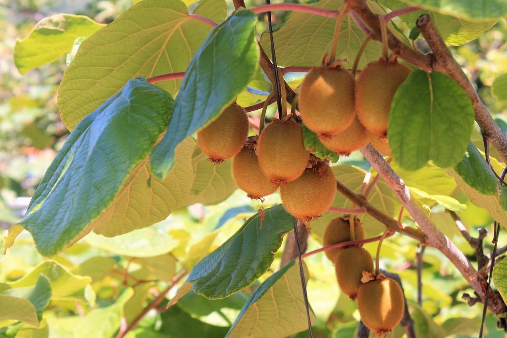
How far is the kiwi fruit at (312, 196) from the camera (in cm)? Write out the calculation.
Edge pixels: (286, 210), (335, 177)
Actual size ≈ 5.5 cm
Size in pixels = √((335 - 286)² + (210 - 177)²) = 59 px
Focal length ≈ 1340 px
Distance from the camera = focal length × actual size / size in pixels = 1340 × 5.5 / 59 = 124.9 cm
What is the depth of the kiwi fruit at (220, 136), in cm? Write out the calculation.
Edge pixels: (201, 151), (246, 113)
Actual size ≈ 5.4 cm
Size in pixels = √((246 - 201)² + (151 - 113)²) = 59 px
Distance from the camera = focal length × actual size / size in pixels = 1340 × 5.4 / 59 = 122.6 cm
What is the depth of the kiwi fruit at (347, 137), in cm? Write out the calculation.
Edge pixels: (325, 146), (363, 126)
Actual size ≈ 3.8 cm
Size in pixels = √((363 - 325)² + (146 - 126)²) = 43 px
Distance from the camera = focal length × actual size / size in pixels = 1340 × 3.8 / 43 = 118.4 cm
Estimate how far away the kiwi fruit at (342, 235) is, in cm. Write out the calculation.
Edge pixels: (325, 252), (361, 223)
Actual size ≈ 5.1 cm
Size in pixels = √((361 - 325)² + (252 - 223)²) = 46 px
Distance from the camera = focal length × actual size / size in pixels = 1340 × 5.1 / 46 = 148.6 cm
